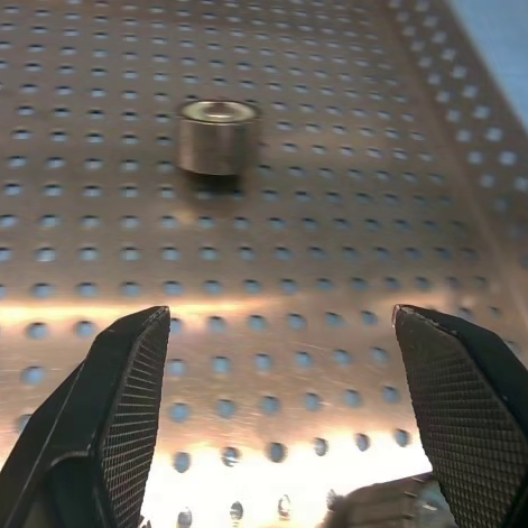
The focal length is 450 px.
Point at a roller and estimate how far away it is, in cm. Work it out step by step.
Position in the image: (218, 135)
Endpoints: (217, 175), (220, 101)
Apparent size = sqrt((220 - 217)**2 + (175 - 101)**2) = 74 px
Actual size ~ 4.1 cm
Depth = focal length * actual size / apparent size = 450 * 4.1 / 74 = 24.9 cm
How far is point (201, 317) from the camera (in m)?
0.200
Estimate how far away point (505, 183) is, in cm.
27.3
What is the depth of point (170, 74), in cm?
28.6
